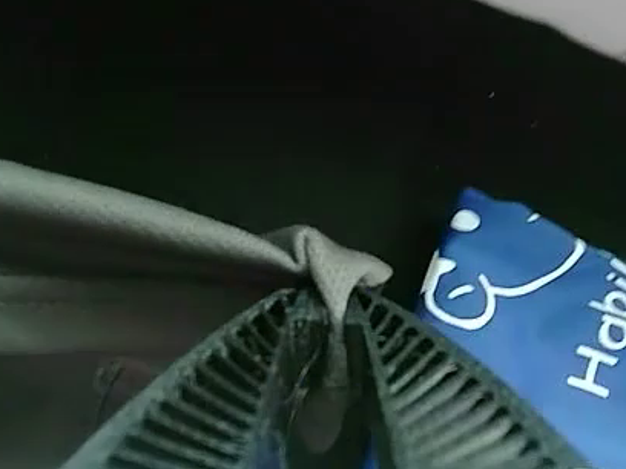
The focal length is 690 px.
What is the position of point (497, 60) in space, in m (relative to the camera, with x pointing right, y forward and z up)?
(0.100, 0.364, 0.095)

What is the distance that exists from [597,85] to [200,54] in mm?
215

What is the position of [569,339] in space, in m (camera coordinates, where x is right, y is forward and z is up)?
(0.107, 0.282, -0.044)

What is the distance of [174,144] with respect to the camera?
0.32 meters

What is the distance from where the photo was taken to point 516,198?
340 millimetres

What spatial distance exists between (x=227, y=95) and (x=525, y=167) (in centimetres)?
15.4

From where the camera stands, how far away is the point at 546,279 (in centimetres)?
29.1

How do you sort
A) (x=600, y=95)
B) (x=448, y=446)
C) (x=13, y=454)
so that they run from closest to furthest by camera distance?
1. (x=448, y=446)
2. (x=13, y=454)
3. (x=600, y=95)

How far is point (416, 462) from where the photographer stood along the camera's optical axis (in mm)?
88

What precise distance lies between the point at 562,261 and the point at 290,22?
0.18m

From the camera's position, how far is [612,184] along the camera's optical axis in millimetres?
350

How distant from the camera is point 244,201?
32.0 cm

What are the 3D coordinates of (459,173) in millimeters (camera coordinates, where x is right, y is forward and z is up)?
(73, 340, 30)

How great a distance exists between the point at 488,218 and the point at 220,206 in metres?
0.12

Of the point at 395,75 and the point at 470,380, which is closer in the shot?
the point at 470,380

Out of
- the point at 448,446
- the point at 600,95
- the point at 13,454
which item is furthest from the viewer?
the point at 600,95

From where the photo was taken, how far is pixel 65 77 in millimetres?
327

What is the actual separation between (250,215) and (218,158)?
0.102 ft

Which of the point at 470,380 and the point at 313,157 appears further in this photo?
the point at 313,157

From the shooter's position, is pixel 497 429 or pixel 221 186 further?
pixel 221 186

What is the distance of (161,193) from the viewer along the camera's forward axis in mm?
315

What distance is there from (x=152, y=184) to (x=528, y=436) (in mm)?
252

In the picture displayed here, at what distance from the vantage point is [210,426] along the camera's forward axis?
0.313 ft
